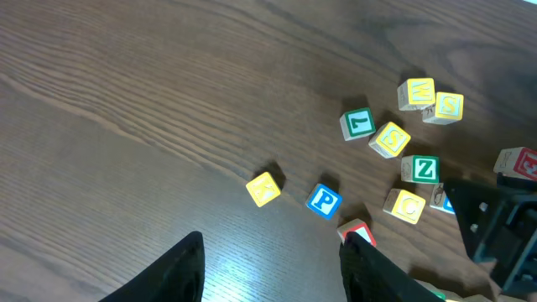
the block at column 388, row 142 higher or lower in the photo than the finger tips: higher
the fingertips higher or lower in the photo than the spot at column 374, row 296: higher
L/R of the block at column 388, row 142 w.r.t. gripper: right
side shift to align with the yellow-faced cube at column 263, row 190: 0.7 cm to the left
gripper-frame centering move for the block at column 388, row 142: 13.5 cm to the right, 5.4 cm down
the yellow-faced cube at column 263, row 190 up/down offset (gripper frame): 10.4 cm down
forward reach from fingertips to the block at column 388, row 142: 21.1 cm
